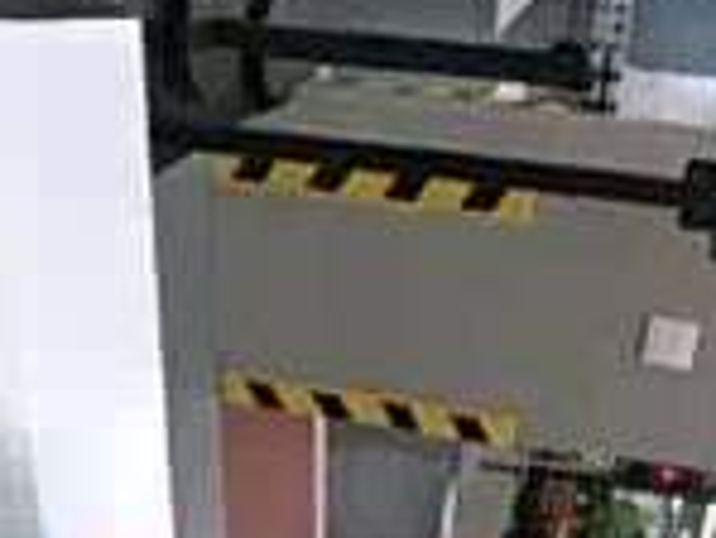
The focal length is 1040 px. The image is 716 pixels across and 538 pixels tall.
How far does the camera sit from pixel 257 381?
9.340 feet

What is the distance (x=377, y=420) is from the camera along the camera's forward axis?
9.235ft

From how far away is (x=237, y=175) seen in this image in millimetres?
2646

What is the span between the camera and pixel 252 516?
3250mm

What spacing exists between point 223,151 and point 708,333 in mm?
1304

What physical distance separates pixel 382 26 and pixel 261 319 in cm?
172.5

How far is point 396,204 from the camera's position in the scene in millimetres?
2551

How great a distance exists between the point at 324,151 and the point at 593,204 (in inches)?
35.54

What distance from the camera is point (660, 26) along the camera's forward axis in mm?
12006

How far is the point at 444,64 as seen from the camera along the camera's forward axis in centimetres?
242.0

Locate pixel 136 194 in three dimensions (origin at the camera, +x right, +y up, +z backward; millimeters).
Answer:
(-120, 41, -608)

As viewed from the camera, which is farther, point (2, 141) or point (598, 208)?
point (598, 208)

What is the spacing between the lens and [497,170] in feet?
5.482

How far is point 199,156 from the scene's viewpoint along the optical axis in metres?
2.598

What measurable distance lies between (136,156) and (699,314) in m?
2.063

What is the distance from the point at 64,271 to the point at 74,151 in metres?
0.060

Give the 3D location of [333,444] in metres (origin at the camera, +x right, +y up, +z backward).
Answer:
(-0.079, -0.677, -4.046)

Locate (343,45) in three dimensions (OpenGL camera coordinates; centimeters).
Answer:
(-2.4, 51.9, -247.1)

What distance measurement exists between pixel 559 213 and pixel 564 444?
628 millimetres
